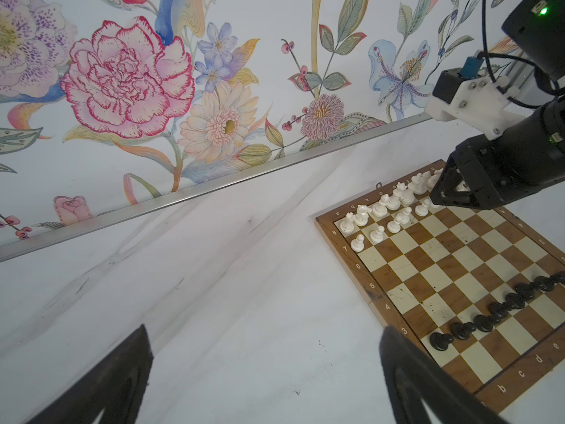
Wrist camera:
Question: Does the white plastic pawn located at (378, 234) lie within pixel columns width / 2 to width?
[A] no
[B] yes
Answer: [B]

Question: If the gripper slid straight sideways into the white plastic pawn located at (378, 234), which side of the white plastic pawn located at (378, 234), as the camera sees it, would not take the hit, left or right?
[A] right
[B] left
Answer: [A]

